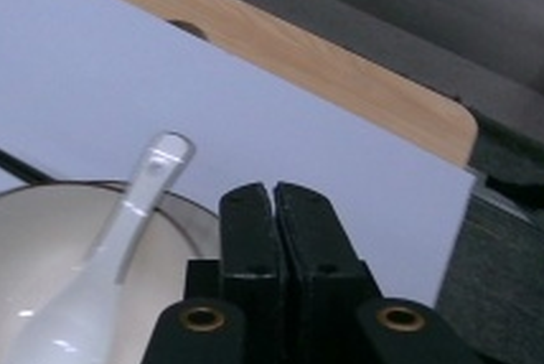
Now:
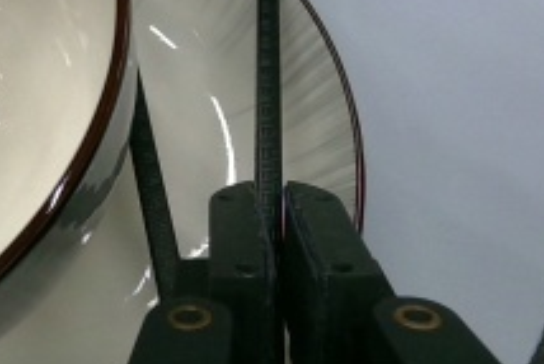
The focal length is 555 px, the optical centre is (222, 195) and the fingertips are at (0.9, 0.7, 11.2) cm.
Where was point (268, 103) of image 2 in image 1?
[252, 312]
